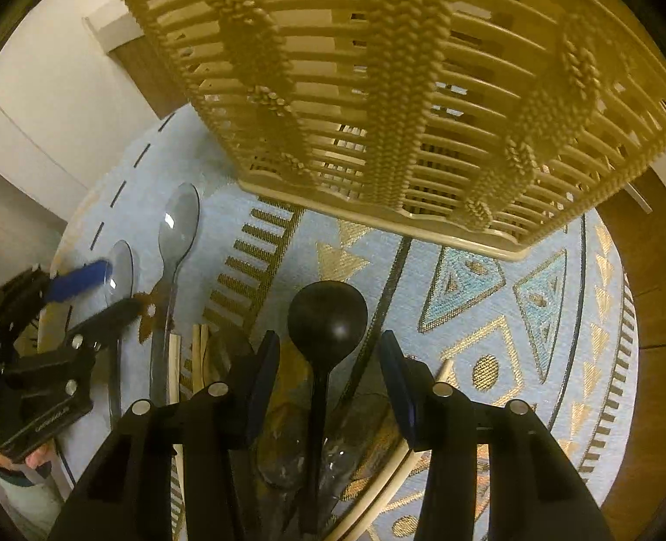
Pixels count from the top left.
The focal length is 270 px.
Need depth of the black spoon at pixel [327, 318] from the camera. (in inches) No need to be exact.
4 inches.
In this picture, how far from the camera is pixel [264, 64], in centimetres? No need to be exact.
6 centimetres.
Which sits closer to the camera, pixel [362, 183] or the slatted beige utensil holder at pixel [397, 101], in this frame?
The slatted beige utensil holder at pixel [397, 101].
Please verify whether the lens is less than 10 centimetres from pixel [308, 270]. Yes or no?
No.
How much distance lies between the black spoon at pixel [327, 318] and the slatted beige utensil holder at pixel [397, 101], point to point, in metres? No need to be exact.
0.08 metres.
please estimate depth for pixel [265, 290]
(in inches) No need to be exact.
5 inches.
